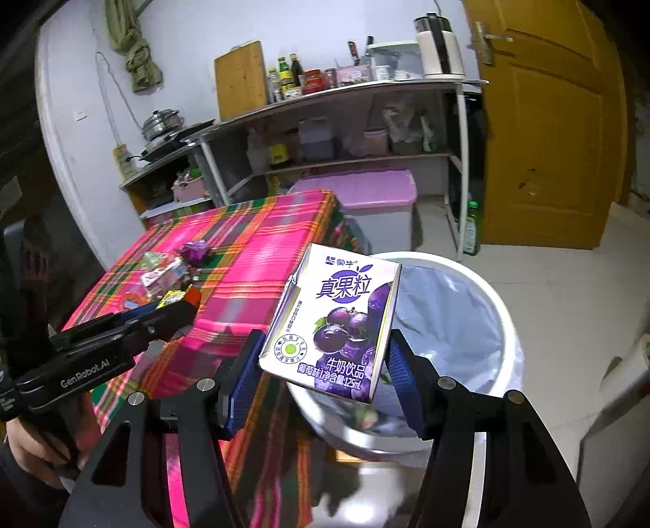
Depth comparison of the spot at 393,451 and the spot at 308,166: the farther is the spot at 308,166.
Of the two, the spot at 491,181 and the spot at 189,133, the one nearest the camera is the spot at 491,181.
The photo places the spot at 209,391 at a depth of 3 in.
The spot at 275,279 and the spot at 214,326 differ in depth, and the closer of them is the spot at 214,326.
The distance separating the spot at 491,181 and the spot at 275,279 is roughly 38 in.
